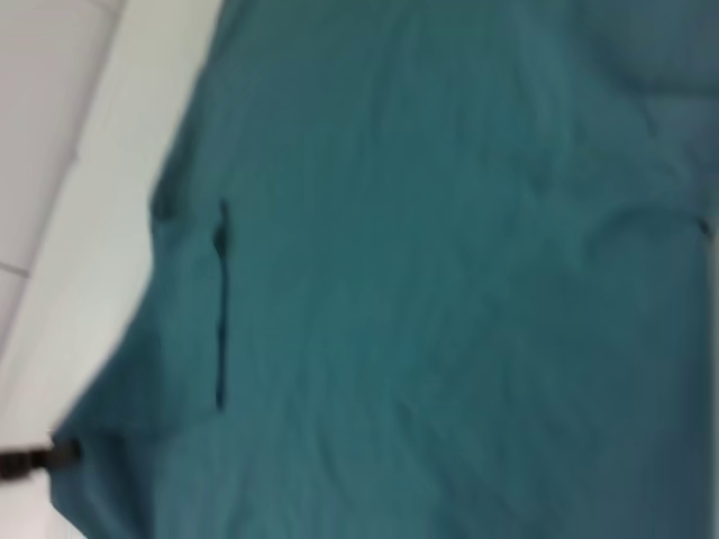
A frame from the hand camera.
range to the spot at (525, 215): 34 cm
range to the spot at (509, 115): 37 cm
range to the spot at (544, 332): 31 cm
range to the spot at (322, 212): 46 cm
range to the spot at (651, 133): 31 cm
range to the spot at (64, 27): 90 cm
